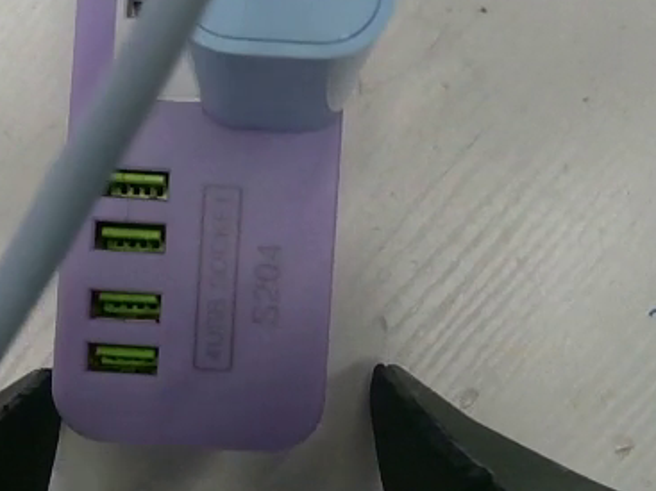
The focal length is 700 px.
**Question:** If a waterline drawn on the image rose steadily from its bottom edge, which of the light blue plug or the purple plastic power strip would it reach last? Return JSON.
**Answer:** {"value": "the light blue plug"}

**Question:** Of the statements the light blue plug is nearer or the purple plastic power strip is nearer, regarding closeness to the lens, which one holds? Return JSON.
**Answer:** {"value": "the light blue plug is nearer"}

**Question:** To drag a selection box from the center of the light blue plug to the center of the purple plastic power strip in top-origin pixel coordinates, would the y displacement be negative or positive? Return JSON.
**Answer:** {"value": "positive"}

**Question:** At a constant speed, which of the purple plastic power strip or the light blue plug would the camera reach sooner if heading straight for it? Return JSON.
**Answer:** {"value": "the light blue plug"}

